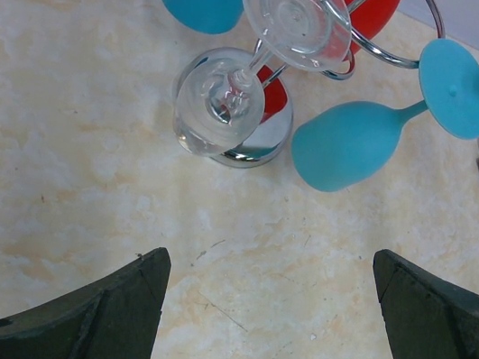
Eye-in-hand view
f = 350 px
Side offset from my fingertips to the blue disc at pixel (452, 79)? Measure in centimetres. 12.5 right
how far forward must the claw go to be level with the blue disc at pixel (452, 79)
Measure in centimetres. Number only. 14.8
